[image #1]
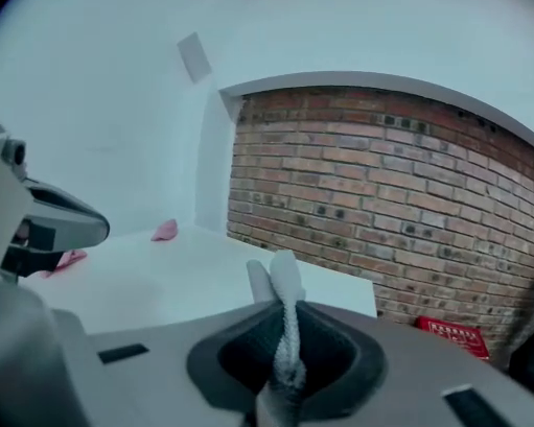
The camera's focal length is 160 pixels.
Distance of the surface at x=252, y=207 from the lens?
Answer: 79.8 cm.
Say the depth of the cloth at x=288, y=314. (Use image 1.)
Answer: That's 9.1 cm.
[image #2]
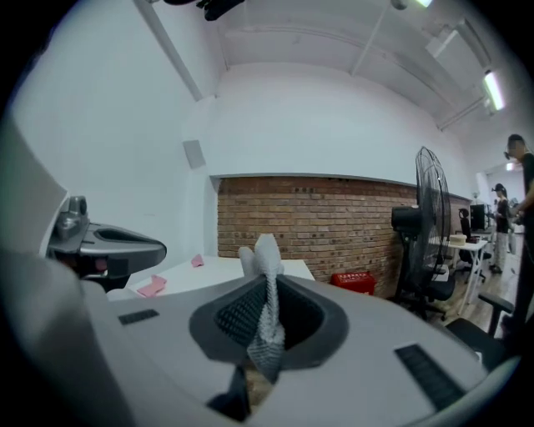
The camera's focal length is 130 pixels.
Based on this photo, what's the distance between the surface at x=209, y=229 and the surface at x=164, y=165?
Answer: It's about 60.0 cm.
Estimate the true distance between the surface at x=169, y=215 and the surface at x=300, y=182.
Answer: The distance is about 108.0 cm.
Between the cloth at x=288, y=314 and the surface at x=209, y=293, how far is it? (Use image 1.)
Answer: About 26.1 cm, straight-line.
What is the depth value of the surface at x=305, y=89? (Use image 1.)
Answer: Somewhere near 61.0 cm.
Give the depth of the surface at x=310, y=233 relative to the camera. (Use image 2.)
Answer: The camera is 108.2 cm from the surface at x=310, y=233.
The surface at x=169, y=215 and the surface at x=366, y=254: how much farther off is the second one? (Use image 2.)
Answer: The surface at x=366, y=254 sits 34.1 cm further back.
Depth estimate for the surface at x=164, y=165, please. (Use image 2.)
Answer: 64.4 cm or so.
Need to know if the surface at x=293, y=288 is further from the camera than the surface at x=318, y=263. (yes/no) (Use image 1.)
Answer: No
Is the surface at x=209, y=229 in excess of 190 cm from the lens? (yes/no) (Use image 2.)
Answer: No
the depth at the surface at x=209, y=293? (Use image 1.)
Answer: Maybe 29.4 cm.
